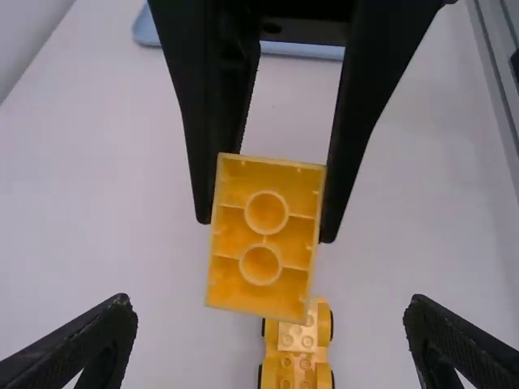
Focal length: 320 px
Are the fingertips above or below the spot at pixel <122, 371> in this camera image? The fingertips appear above the spot at pixel <122, 371> in the camera image.
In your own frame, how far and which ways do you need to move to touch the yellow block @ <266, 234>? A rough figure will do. 0 inches to the left, 1 inch up and 0 inches forward, gripper frame.
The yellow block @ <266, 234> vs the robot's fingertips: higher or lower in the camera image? The yellow block @ <266, 234> is higher in the camera image.
